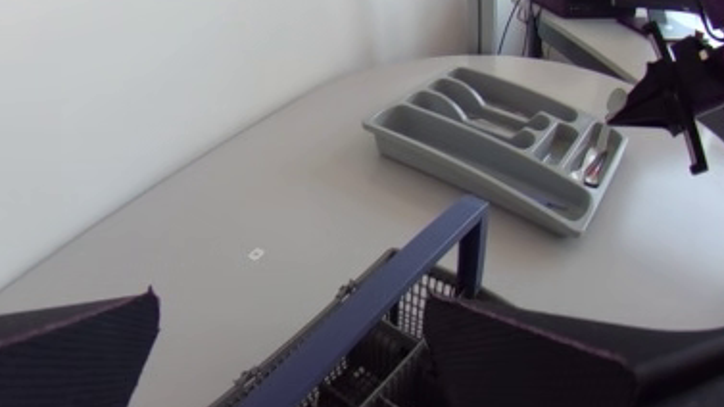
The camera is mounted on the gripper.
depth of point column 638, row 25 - 115 centimetres
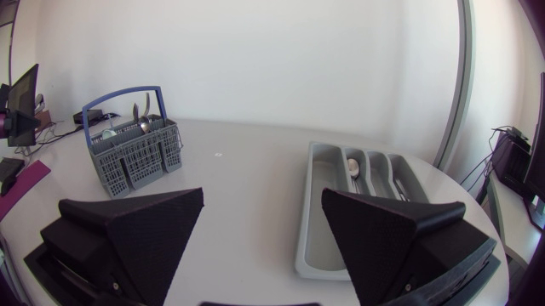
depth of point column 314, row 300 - 19 centimetres
